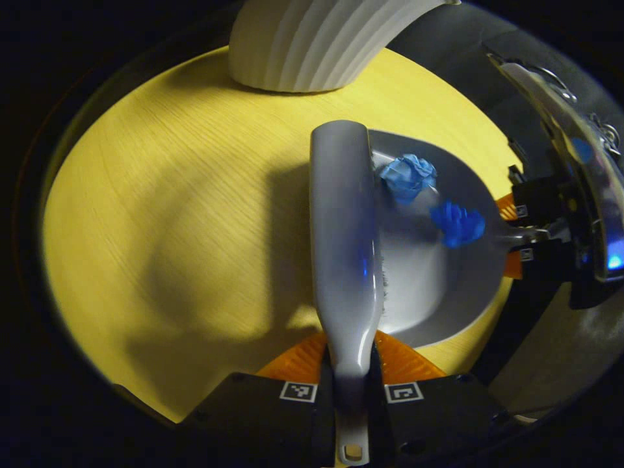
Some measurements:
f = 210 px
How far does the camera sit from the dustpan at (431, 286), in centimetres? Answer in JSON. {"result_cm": 17.0}
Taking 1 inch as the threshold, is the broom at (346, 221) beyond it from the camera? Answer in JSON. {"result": true}
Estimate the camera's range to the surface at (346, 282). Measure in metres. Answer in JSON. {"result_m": 0.086}
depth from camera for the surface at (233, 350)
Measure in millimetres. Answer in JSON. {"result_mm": 145}
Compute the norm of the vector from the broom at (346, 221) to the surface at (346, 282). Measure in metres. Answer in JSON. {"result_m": 0.030}
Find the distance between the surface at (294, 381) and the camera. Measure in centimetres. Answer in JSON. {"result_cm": 7.0}
